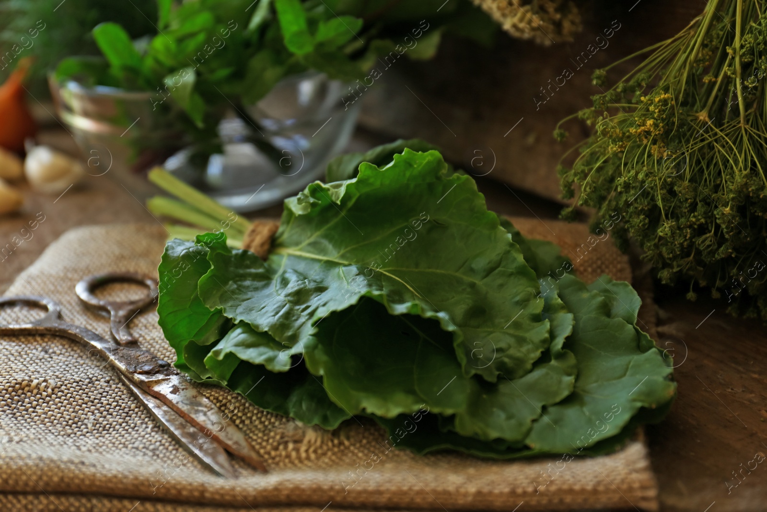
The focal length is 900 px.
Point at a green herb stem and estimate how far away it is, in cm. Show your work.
Position in the image: (196, 199)
Endpoints: (149, 172), (247, 229)
Size in pixels = √((247 − 149)² + (229 − 172)²) = 113 px
Physical size ≈ 7.1 cm
Distance = focal length × physical size / size in pixels = 900 × 7.1 / 113 = 56.5 cm
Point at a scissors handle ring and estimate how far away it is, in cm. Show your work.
Position in the image: (116, 306)
Endpoints: (84, 279), (136, 312)
Size in pixels = √((136 − 84)² + (312 − 279)²) = 62 px
Physical size ≈ 3.3 cm
Distance = focal length × physical size / size in pixels = 900 × 3.3 / 62 = 47.9 cm
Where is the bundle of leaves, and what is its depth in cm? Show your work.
Position in the image: (415, 319)
Endpoints: (162, 266), (668, 373)
Size in pixels = √((668 − 162)² + (373 − 266)²) = 517 px
Physical size ≈ 22.9 cm
Distance = focal length × physical size / size in pixels = 900 × 22.9 / 517 = 39.9 cm
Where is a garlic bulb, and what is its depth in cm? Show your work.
Position in the image: (51, 170)
Endpoints: (24, 162), (81, 177)
Size in pixels = √((81 − 24)² + (177 − 162)²) = 59 px
Physical size ≈ 4.6 cm
Distance = focal length × physical size / size in pixels = 900 × 4.6 / 59 = 70.2 cm
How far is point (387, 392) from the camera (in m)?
0.38
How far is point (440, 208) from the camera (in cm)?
41.7
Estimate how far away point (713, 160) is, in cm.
42.0
